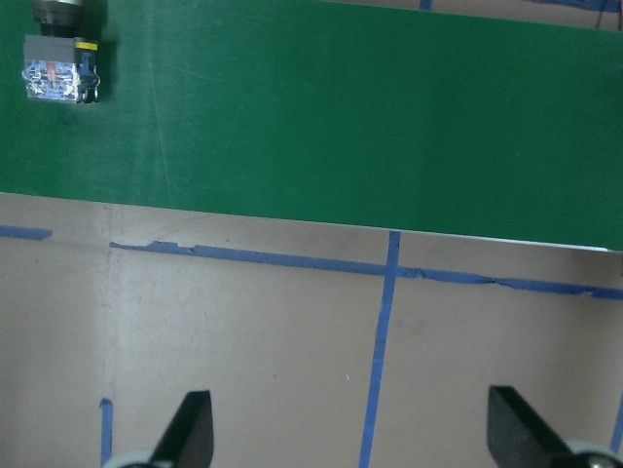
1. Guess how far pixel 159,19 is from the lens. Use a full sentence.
In camera coordinates, pixel 159,19 has a depth of 30.2 centimeters.
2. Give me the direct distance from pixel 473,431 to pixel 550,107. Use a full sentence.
Measured point to point, pixel 473,431 and pixel 550,107 are 29.9 centimeters apart.
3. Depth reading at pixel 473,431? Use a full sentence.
Judging by eye, pixel 473,431 is 42.7 centimeters from the camera.
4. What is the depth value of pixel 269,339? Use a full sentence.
The distance from the camera to pixel 269,339 is 41.3 centimeters.
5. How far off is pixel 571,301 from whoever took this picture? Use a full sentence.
The distance from the camera to pixel 571,301 is 40.6 centimeters.
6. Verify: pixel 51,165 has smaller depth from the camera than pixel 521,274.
Yep
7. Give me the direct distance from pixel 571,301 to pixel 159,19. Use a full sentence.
The direct distance between pixel 571,301 and pixel 159,19 works out to 40.8 centimeters.
